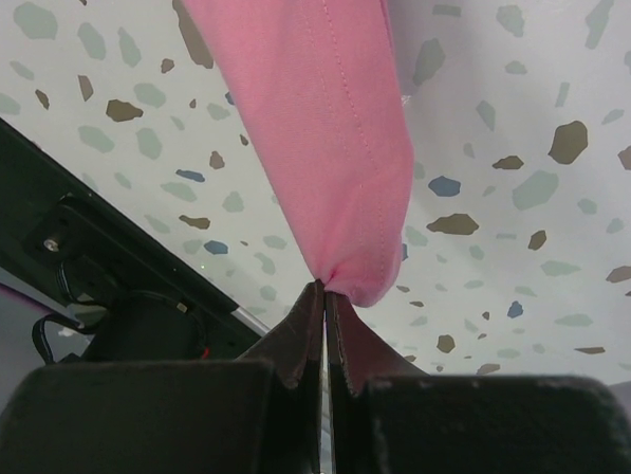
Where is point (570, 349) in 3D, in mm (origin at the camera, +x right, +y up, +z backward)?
(173, -77, -274)

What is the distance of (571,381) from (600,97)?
0.183 meters

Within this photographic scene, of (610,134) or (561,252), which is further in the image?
(561,252)

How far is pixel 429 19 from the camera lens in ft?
0.535

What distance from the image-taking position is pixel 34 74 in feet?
0.694

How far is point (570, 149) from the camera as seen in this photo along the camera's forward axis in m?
0.186

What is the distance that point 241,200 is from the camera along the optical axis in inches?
9.47

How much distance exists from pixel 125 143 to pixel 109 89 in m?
0.030

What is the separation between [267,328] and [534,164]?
0.706 ft

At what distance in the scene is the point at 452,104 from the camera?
18.3cm

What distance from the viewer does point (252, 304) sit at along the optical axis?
301mm

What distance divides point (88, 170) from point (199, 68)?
0.339ft

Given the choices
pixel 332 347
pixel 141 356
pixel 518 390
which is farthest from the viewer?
pixel 141 356

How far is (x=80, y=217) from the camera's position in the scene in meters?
0.257

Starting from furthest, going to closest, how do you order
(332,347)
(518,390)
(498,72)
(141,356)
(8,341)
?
(8,341) → (141,356) → (498,72) → (332,347) → (518,390)

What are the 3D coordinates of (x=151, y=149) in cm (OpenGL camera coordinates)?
(-8.9, 4.7, -22.9)

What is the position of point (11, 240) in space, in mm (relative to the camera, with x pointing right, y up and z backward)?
(-206, -3, -285)

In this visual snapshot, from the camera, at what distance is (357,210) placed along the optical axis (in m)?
0.150

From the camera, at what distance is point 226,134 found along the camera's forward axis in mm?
214

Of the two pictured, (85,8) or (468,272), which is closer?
(85,8)

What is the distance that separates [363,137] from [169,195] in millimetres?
144

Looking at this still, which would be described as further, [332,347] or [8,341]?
[8,341]

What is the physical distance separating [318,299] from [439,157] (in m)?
0.113
